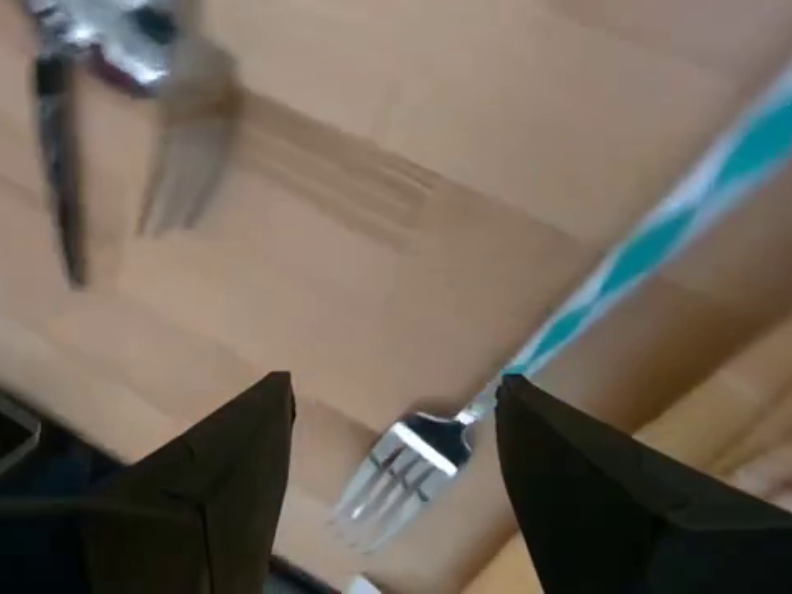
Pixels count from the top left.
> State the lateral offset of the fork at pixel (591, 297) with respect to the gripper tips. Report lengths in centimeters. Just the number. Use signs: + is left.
-5.7
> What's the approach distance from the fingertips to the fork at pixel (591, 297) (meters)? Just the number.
0.042
